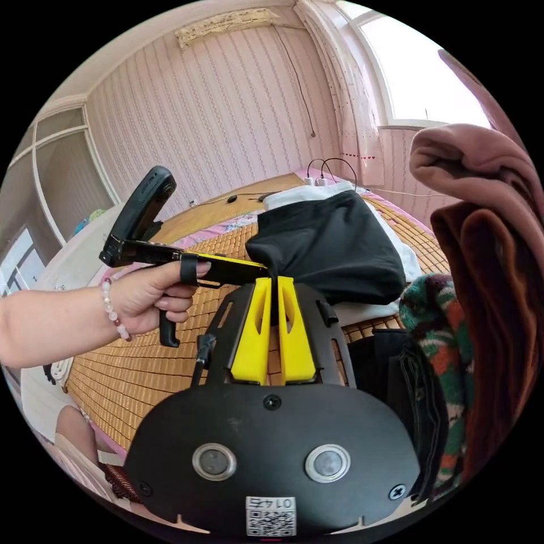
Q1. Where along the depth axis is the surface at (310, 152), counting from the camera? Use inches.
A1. 48.9

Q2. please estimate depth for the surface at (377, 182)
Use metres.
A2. 1.014

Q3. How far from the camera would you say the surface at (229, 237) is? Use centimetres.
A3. 63.0

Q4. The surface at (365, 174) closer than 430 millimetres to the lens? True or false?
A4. False.

